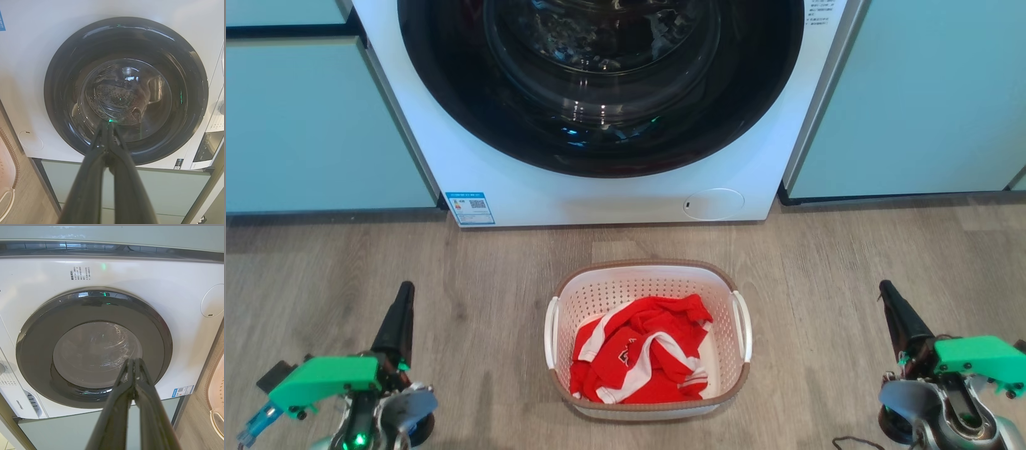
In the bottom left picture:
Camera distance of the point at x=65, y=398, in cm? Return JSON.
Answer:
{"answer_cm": 58.6}
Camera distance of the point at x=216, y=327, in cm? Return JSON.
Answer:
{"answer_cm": 51.6}
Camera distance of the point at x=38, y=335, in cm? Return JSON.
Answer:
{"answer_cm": 44.3}
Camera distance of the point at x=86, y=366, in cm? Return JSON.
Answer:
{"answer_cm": 58.7}
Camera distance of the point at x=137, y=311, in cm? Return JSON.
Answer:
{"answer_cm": 41.4}
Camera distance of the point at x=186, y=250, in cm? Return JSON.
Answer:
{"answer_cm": 40.7}
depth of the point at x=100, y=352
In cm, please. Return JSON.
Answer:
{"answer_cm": 56.4}
